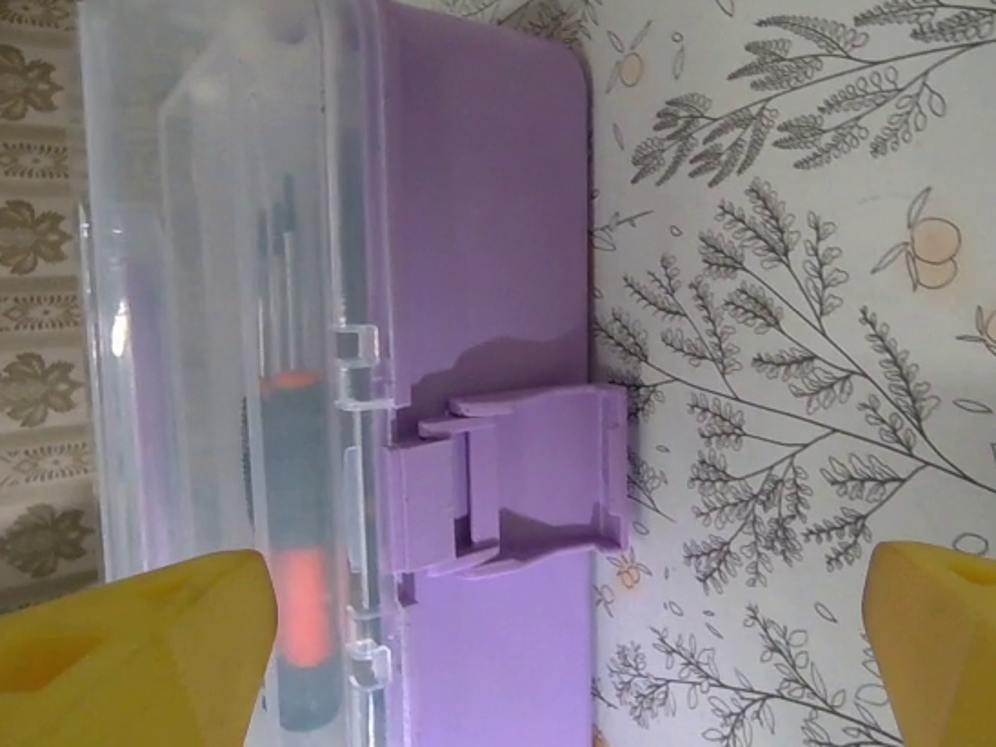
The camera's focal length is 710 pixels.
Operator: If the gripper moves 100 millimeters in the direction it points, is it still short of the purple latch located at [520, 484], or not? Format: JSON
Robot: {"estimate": false}
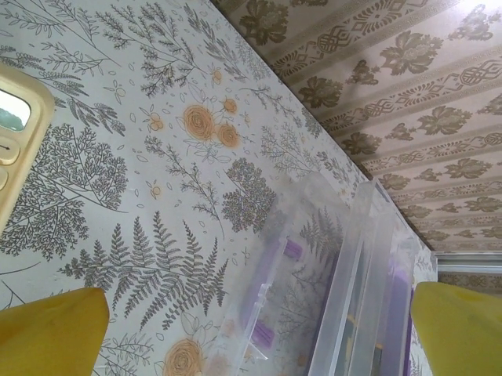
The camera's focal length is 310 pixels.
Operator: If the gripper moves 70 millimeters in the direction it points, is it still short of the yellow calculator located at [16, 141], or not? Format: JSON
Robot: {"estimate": true}
